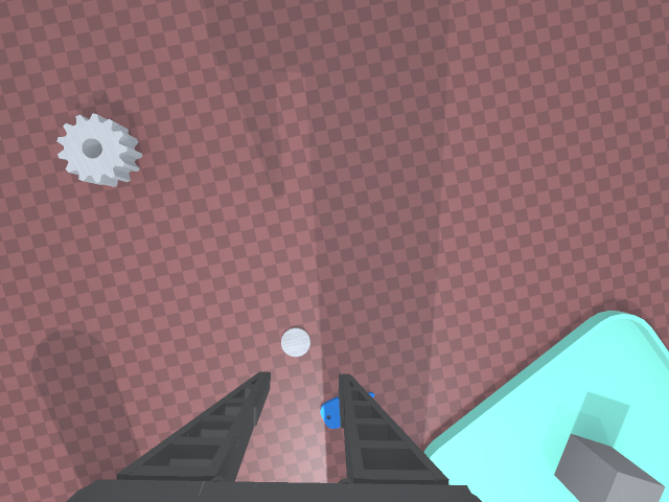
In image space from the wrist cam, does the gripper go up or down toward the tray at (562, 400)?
Down.
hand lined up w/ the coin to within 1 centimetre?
No.
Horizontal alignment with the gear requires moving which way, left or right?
Left.
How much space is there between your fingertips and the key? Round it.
About 12 centimetres.
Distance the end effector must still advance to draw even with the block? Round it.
About 6 centimetres.
